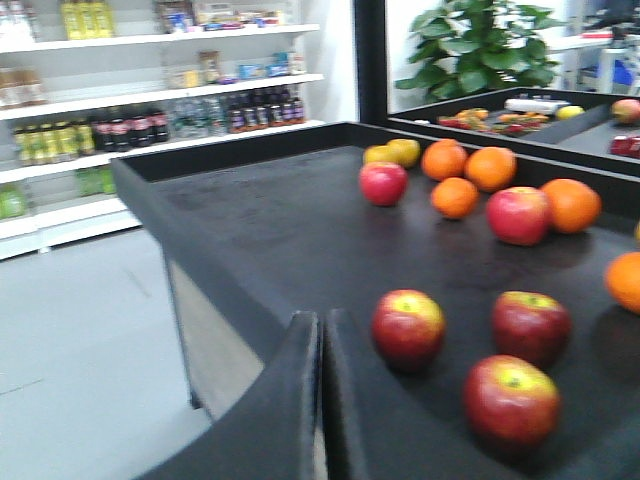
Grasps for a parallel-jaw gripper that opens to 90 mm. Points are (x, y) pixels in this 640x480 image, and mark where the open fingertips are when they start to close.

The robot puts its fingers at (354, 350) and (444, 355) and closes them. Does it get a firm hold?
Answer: No

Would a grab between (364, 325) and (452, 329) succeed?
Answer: Yes

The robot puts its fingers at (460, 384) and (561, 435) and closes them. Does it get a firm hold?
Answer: Yes

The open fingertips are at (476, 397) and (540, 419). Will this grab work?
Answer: No

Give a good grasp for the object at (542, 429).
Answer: [[452, 394], [570, 421]]

